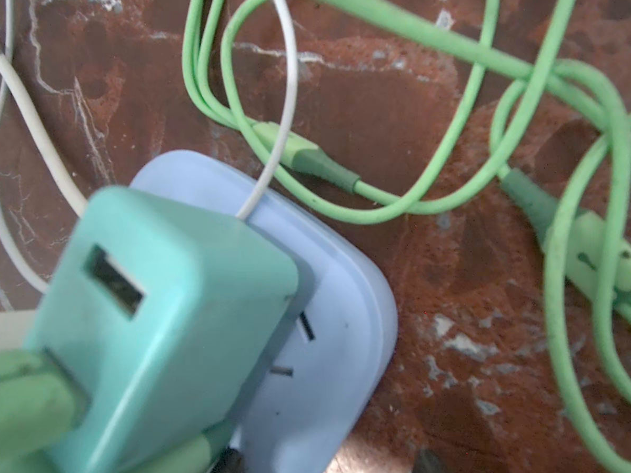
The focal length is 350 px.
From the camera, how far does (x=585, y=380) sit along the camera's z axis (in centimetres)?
9.4

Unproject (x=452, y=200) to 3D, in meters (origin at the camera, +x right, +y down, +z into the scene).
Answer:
(0.037, -0.009, 0.096)

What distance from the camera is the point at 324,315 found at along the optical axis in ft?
0.298

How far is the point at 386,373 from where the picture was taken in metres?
0.113

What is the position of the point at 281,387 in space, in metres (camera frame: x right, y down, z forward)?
(-0.009, 0.038, 0.093)

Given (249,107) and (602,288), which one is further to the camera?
(249,107)

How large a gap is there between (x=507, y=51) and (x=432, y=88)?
0.88 inches

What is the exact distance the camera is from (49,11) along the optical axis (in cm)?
18.7

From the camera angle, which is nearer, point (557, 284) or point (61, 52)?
point (557, 284)

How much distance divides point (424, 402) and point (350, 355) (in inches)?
1.50

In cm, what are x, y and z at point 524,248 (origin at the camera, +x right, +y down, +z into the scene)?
(6.1, 0.3, 10.2)

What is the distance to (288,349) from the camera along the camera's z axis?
9.4 cm

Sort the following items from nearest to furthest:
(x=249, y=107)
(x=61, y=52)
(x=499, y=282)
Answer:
(x=499, y=282) → (x=249, y=107) → (x=61, y=52)

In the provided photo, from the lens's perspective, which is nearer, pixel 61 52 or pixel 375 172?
pixel 375 172

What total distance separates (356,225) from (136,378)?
0.083m

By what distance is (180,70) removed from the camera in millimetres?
154

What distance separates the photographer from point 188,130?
0.492ft

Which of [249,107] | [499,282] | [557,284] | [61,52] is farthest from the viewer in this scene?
[61,52]

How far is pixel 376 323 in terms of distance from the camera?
0.088 metres

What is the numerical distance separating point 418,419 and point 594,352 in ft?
0.172

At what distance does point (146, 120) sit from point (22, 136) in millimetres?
82

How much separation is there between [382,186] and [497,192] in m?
0.035

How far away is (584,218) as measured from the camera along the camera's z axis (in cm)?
8.8
